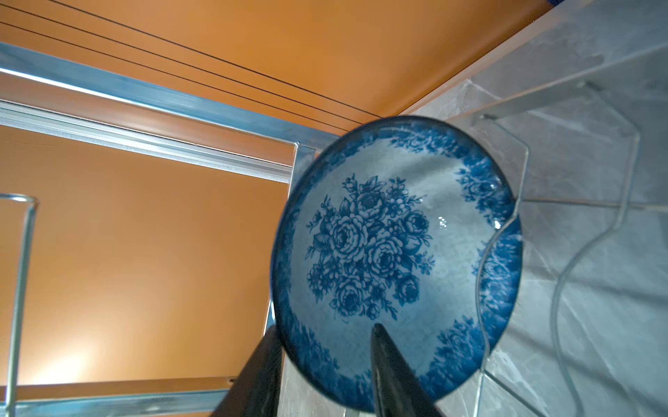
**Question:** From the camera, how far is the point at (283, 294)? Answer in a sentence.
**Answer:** The point at (283, 294) is at a depth of 8.8 centimetres.

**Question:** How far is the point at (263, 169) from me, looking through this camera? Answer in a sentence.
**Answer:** Looking through the camera, the point at (263, 169) is about 69.6 centimetres away.

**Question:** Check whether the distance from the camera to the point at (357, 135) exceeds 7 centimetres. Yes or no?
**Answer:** yes

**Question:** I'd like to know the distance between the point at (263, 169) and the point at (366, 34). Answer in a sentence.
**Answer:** The straight-line distance between the point at (263, 169) and the point at (366, 34) is 52.2 centimetres.

